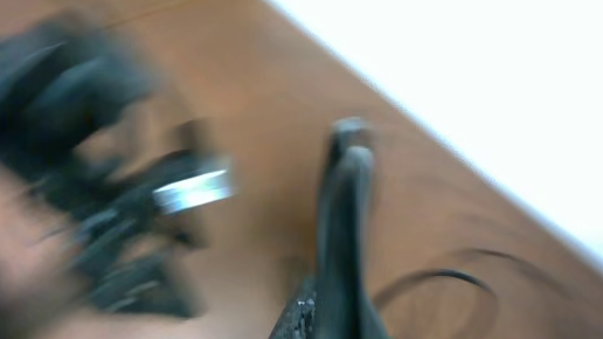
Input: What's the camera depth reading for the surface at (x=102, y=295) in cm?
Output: Roughly 27.5 centimeters
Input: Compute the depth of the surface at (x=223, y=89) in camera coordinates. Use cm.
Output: Roughly 77.3 centimeters
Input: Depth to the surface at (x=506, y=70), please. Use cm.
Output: Roughly 53.2 centimeters
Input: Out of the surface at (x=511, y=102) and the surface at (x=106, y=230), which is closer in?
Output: The surface at (x=106, y=230)
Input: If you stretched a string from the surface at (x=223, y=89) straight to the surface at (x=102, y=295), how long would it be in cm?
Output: Roughly 55.8 centimeters
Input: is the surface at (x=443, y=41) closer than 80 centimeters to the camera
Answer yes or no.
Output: Yes
